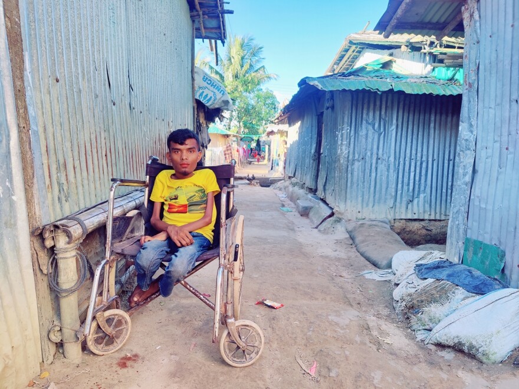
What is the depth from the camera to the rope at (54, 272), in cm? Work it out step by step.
Opposite edges: (48, 279), (91, 266)
True size across the view ≈ 28.8 cm
Size in the image = sqrt((91 - 48)^2 + (279 - 266)^2) = 45 px
Focal length ≈ 310 px
Depth = focal length * true size / size in the image = 310 * 28.8 / 45 = 198.4 cm
